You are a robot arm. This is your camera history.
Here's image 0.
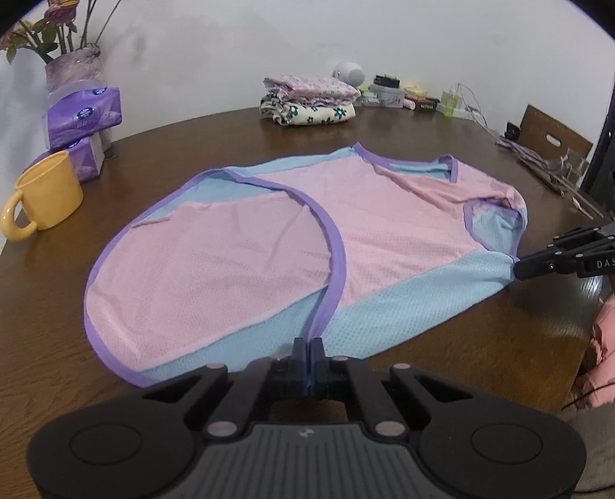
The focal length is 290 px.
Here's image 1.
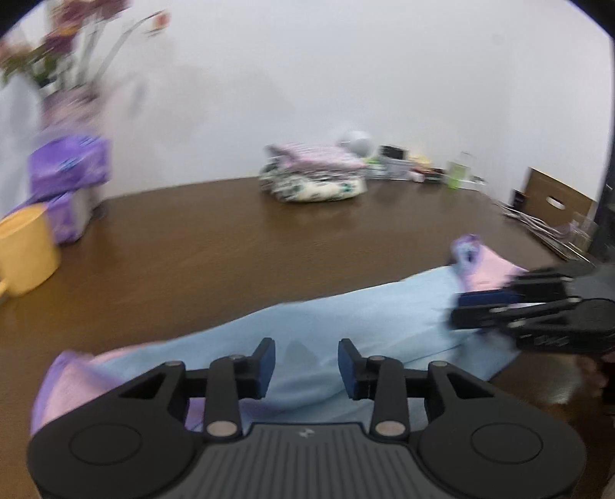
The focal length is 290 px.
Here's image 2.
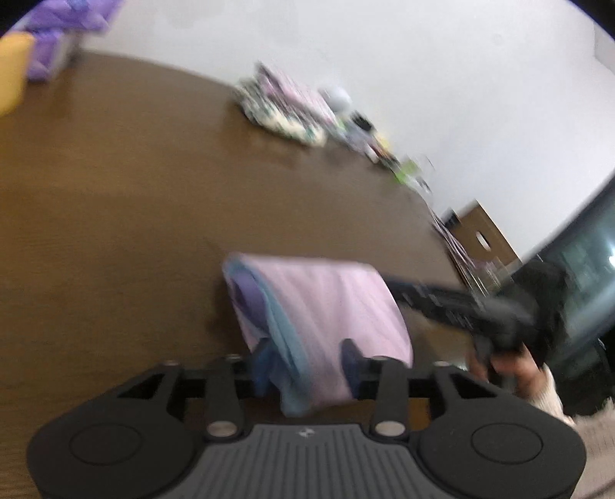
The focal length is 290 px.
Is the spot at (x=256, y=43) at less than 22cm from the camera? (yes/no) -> No
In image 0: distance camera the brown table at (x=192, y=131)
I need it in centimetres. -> I'd estimate 48.7cm.
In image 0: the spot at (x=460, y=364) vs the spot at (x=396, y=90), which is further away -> The spot at (x=396, y=90), it's more distant.
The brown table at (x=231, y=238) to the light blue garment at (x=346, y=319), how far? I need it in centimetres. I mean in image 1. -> ~20.1cm
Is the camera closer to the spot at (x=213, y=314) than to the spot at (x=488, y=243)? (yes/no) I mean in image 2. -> Yes
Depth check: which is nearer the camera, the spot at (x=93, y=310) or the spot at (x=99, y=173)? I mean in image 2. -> The nearer one is the spot at (x=93, y=310).
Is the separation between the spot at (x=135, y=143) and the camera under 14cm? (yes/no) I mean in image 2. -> No
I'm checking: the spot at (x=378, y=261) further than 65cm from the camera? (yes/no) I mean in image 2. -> No
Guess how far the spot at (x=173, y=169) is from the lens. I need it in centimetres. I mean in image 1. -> 55.4cm from the camera.
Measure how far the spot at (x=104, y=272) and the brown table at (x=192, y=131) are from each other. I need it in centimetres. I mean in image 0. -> About 40.4cm, straight-line.
